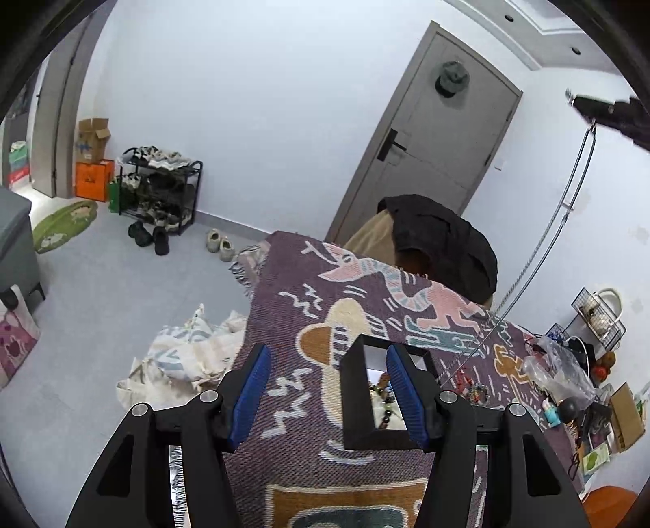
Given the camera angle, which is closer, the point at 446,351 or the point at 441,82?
the point at 446,351

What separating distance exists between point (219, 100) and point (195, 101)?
186 mm

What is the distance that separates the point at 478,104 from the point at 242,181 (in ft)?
5.868

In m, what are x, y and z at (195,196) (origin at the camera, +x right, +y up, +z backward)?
(-0.954, 0.624, -1.558)

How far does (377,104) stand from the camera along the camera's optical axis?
1.275 m

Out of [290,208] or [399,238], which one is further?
[290,208]

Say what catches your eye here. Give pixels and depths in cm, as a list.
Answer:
- purple patterned cloth (309, 459): 19.1 cm
- black box (358, 406): 22.2 cm
- counter (284, 309): 33.5 cm

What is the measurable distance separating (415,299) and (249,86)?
1587mm

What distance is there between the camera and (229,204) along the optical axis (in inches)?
65.21

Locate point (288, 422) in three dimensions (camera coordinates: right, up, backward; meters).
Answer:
(-0.038, -0.137, -0.216)

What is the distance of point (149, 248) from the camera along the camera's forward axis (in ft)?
4.248

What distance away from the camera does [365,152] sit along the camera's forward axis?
1.468 m

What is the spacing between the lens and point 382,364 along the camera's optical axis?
12.00 inches

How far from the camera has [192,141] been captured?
134.1 cm

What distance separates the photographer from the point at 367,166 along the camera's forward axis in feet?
4.991

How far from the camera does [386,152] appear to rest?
146.4 centimetres

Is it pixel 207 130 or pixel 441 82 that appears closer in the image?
pixel 441 82

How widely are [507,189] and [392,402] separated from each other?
1.690 m
